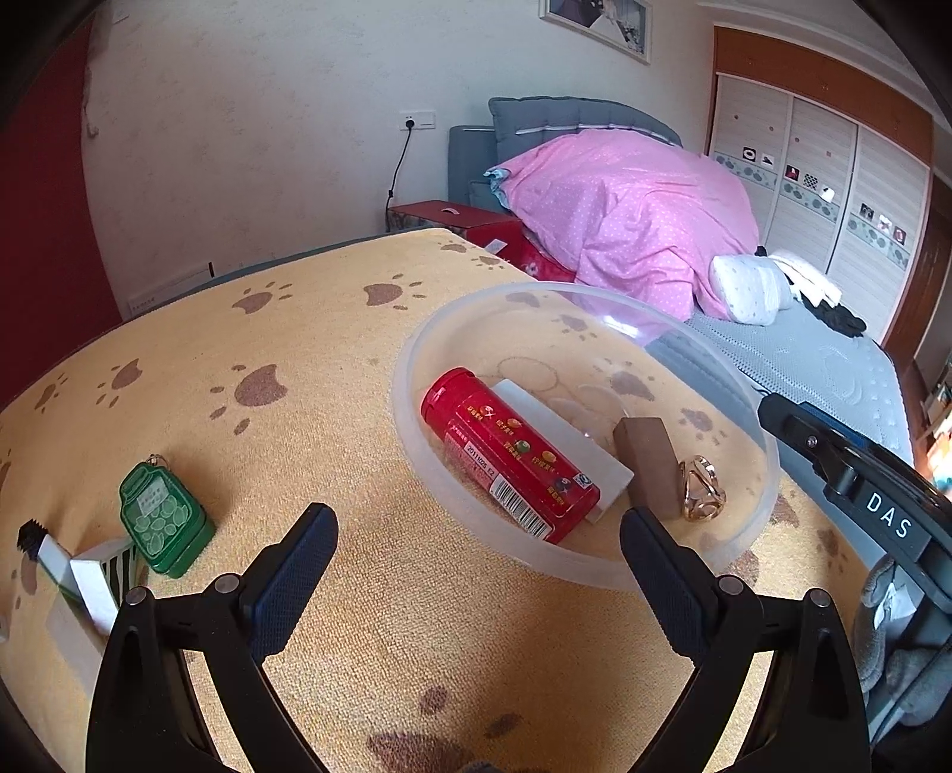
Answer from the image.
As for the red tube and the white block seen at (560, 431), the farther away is the white block.
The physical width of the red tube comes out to 3 centimetres.
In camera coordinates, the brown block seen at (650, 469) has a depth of 17 centimetres.
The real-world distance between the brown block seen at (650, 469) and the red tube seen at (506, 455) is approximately 8 centimetres.
